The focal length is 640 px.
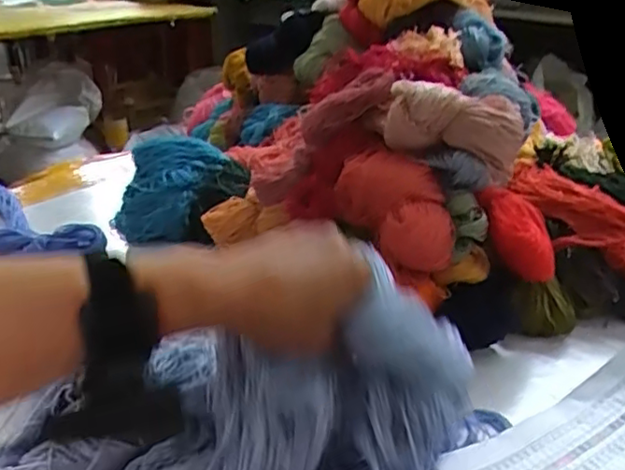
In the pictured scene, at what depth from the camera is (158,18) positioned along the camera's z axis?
2.46 metres

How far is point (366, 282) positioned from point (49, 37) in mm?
2042

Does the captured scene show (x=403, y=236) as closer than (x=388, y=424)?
No

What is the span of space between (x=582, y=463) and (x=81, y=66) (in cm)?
221.4

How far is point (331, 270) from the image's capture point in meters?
0.39

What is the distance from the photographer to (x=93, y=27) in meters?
2.15

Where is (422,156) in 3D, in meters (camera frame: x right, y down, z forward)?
(0.102, -0.072, 0.593)

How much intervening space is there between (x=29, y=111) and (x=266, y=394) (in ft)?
7.15

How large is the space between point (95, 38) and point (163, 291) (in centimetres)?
211.1

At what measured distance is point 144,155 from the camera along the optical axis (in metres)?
0.77

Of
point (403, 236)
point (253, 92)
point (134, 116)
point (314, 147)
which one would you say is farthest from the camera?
point (134, 116)

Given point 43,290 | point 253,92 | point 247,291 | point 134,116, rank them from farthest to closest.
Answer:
point 134,116, point 253,92, point 247,291, point 43,290

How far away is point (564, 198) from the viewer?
0.68 meters

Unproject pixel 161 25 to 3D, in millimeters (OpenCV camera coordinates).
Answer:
(-570, -789, 2411)

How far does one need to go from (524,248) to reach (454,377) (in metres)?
0.22

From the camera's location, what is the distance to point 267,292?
37.2 centimetres

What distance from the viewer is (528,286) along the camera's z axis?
2.050 ft

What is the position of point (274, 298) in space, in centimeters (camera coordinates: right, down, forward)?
(-2.2, 3.7, 37.5)

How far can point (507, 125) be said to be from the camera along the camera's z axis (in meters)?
0.57

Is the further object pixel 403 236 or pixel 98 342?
pixel 403 236

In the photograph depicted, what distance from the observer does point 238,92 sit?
3.459 ft

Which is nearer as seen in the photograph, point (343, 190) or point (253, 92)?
point (343, 190)

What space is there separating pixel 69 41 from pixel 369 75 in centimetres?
188.5
